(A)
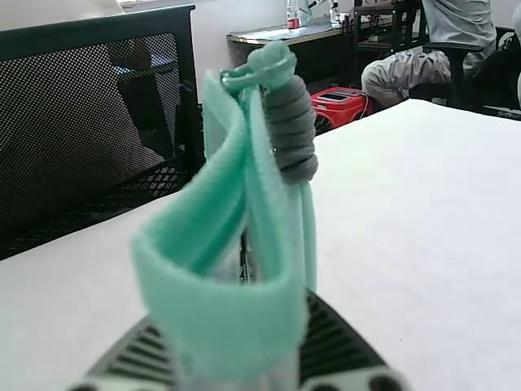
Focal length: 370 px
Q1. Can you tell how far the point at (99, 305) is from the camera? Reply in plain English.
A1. The point at (99, 305) has a depth from the camera of 31.8 centimeters.

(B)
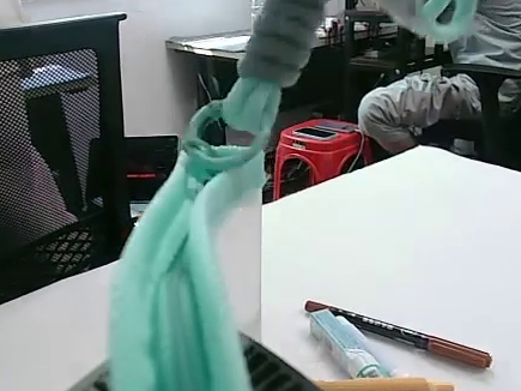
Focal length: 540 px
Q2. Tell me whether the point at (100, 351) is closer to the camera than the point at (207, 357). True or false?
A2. False.

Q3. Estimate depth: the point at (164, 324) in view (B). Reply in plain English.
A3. The camera sees the point at (164, 324) in view (B) at a depth of 10.3 centimeters.

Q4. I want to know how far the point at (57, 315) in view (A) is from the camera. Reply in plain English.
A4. Seen from the camera, the point at (57, 315) in view (A) lies at a depth of 32.0 centimeters.

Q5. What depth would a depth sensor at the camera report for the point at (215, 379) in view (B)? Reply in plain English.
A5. The distance from the camera to the point at (215, 379) in view (B) is 9.7 centimeters.

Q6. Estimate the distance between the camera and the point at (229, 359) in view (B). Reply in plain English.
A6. The point at (229, 359) in view (B) sits 9.9 centimeters from the camera.

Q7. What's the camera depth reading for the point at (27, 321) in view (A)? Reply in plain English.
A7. Seen from the camera, the point at (27, 321) in view (A) lies at a depth of 32.1 centimeters.

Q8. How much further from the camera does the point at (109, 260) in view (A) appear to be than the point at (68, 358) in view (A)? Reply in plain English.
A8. The range offset of the point at (109, 260) in view (A) beyond the point at (68, 358) in view (A) is 9.3 centimeters.

